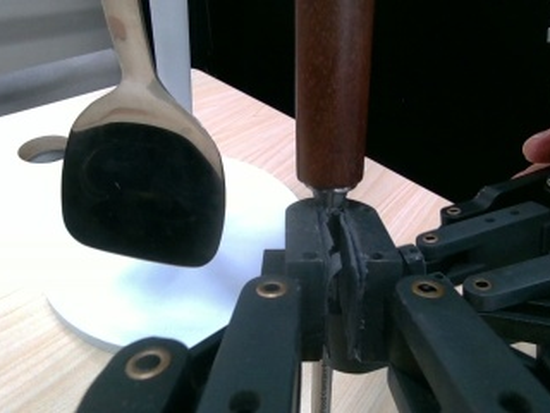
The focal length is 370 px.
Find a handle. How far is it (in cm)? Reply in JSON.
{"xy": [129, 19], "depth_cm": 16.1}
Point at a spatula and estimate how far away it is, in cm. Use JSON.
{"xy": [143, 198], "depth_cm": 20.9}
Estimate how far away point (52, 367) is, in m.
0.221
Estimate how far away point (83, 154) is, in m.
0.199
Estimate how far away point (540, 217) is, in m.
0.137
